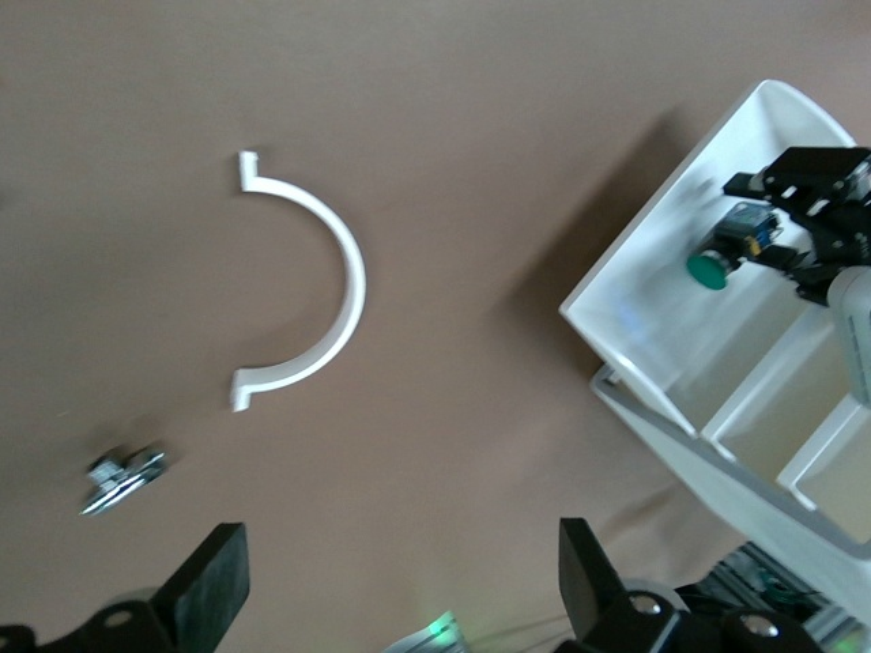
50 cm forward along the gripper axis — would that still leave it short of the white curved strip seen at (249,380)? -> no
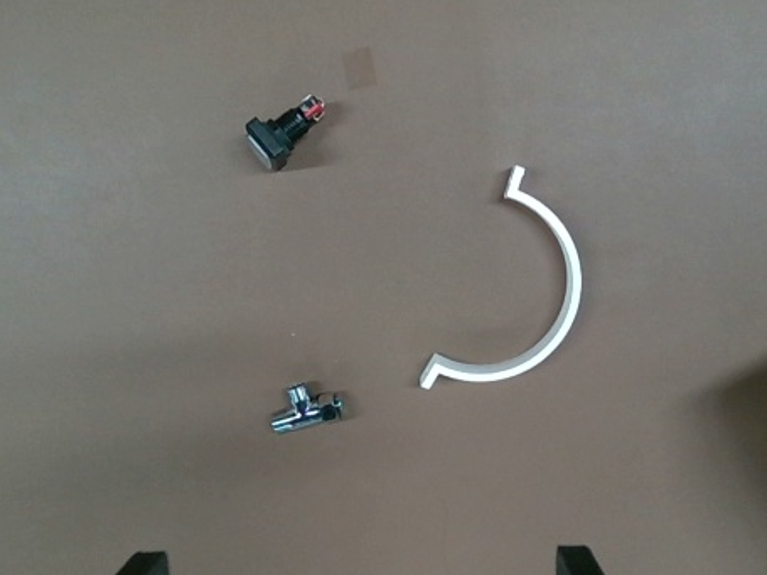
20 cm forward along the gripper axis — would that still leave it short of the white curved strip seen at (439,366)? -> yes
